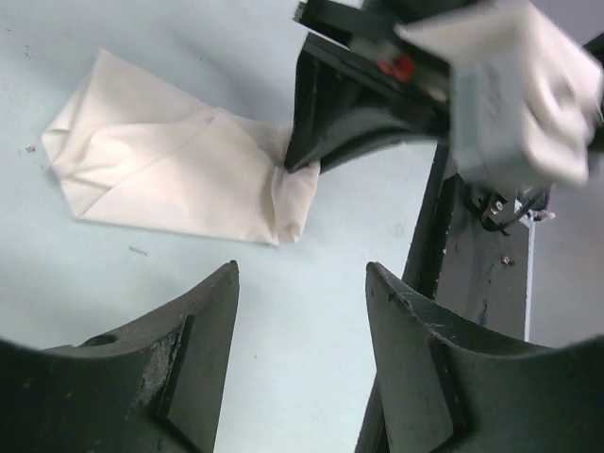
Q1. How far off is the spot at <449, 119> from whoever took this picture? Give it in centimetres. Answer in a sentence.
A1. From the viewpoint of this photo, the spot at <449, 119> is 16.7 centimetres away.

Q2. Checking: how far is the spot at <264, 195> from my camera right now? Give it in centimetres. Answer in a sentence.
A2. The camera sees the spot at <264, 195> at a depth of 24.7 centimetres.

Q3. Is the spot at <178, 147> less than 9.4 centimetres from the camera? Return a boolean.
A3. false

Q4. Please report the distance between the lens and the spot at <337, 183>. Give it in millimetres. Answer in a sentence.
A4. The spot at <337, 183> is at a depth of 292 millimetres.

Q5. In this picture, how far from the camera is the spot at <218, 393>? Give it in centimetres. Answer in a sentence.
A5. From the lens, the spot at <218, 393> is about 11.9 centimetres away.

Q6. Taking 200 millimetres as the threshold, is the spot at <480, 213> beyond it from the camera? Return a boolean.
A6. true

